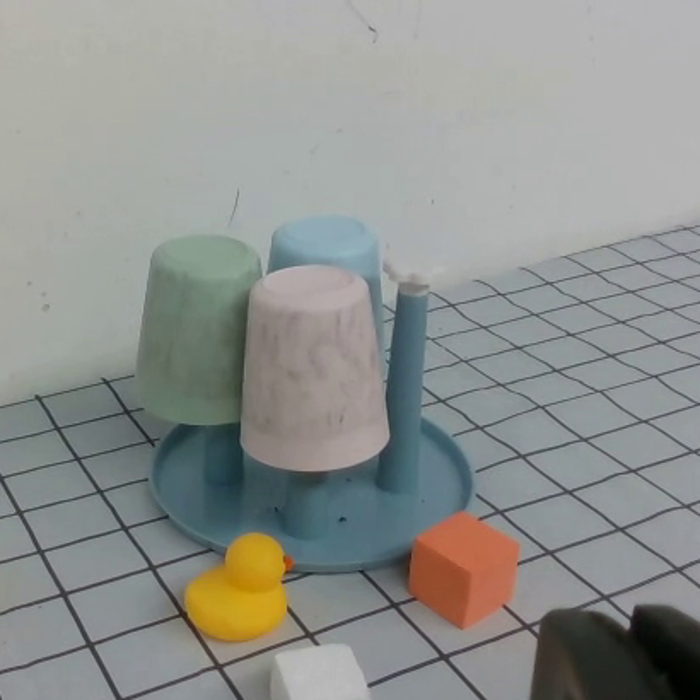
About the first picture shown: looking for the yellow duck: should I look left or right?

left

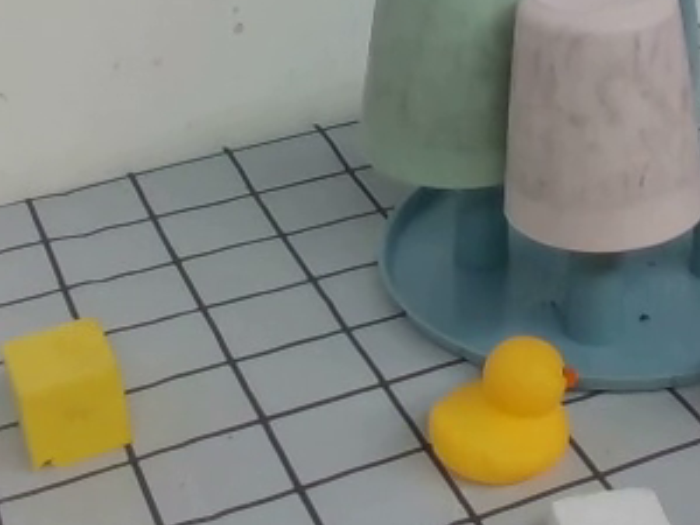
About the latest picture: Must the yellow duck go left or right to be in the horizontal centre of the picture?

left

